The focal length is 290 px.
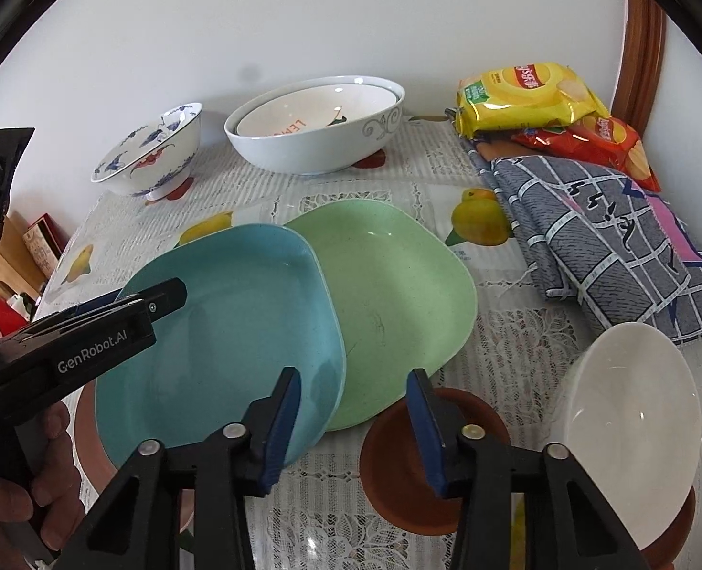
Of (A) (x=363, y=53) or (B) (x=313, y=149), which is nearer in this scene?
(B) (x=313, y=149)

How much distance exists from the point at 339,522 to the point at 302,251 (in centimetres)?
14.7

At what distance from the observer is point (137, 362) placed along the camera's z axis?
0.444ft

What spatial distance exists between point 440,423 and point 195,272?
158 mm

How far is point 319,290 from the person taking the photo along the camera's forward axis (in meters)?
0.14

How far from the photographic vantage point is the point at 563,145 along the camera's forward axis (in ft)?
0.81

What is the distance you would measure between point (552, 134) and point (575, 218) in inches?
7.15

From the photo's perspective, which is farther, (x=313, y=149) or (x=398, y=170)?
(x=398, y=170)

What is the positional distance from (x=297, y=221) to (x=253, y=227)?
5.2 centimetres

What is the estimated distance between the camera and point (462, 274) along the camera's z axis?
0.549 feet

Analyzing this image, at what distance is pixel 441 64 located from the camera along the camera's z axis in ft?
1.04

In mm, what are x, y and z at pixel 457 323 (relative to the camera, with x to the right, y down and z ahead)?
(64, 23, 167)

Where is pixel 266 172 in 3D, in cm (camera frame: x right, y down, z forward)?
(-9.6, -12.9, 30.9)

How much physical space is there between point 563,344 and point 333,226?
18.5 centimetres

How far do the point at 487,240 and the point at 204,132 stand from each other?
437 mm

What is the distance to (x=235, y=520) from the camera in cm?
4.2

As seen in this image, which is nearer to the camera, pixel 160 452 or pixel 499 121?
pixel 160 452

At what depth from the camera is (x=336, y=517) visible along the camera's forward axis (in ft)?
0.39

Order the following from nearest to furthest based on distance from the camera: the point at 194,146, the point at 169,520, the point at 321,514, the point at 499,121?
1. the point at 169,520
2. the point at 321,514
3. the point at 499,121
4. the point at 194,146

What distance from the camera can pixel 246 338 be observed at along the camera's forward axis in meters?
0.15

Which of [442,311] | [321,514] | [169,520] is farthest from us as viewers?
[442,311]

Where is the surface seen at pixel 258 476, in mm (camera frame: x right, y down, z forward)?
(-23, 47, 59)

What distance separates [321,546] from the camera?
0.360 feet
